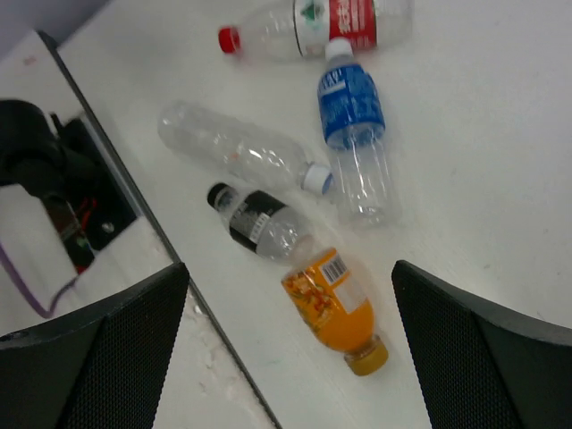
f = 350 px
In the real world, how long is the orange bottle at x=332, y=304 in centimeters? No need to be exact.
12 cm

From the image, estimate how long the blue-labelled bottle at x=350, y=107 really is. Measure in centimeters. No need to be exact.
21 cm

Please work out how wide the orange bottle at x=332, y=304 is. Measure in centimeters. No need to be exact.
6 cm

